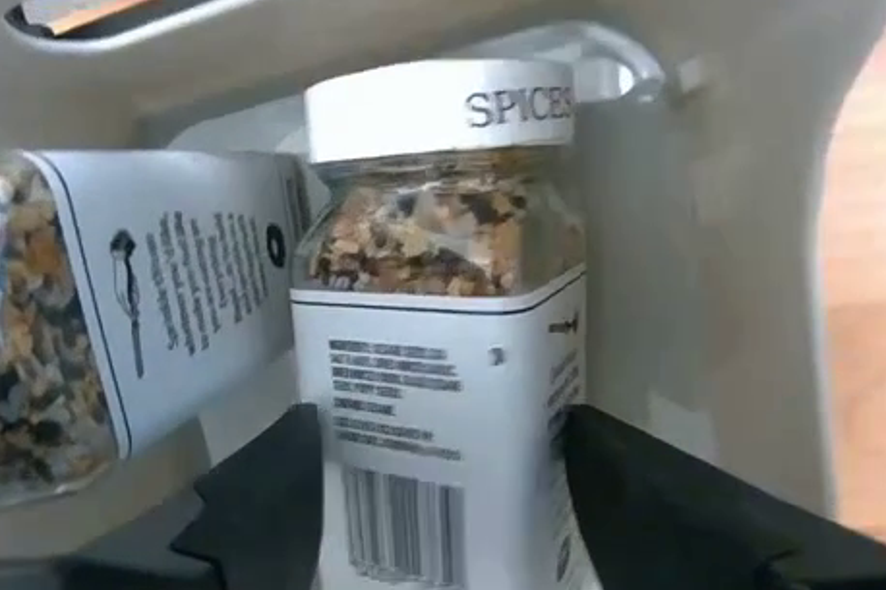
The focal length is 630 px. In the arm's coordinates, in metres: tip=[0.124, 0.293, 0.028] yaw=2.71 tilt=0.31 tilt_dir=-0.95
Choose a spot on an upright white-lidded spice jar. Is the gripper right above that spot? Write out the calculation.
Upright white-lidded spice jar: pixel (438, 347)
Spot straight below the gripper: (442, 442)
Gap right in the picture: about 0.002 m
Gap up in the picture: about 0.020 m
Picture right, in the arm's axes = (cos(yaw), sin(yaw)) = (cos(2.71), sin(2.71)) = (-0.908, 0.418)
Picture up, in the arm's axes = (-sin(yaw), cos(yaw)) = (-0.418, -0.908)
Move = gap right * picture right + gap up * picture up = 0.002 * (-0.908, 0.418) + 0.020 * (-0.418, -0.908) = (-0.010, -0.017) m
Target = tip + move = (0.124, 0.293) + (-0.010, -0.017) = (0.114, 0.276) m
Length of the move = sqrt((-0.010)^2 + (-0.017)^2) = 0.01972 m
Lined up (within 0.02 m)? 0.01972 < 0.02, so yes
